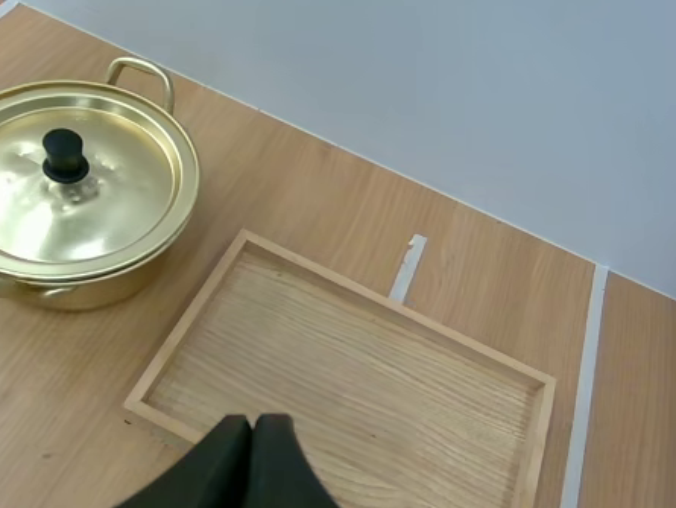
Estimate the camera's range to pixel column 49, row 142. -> 354 mm
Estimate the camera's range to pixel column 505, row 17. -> 403 mm
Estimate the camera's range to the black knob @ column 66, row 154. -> 354 mm
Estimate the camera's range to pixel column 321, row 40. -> 472 mm
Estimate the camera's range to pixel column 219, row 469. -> 86 mm
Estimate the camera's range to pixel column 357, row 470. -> 376 mm
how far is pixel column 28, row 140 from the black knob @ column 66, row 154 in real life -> 53 mm
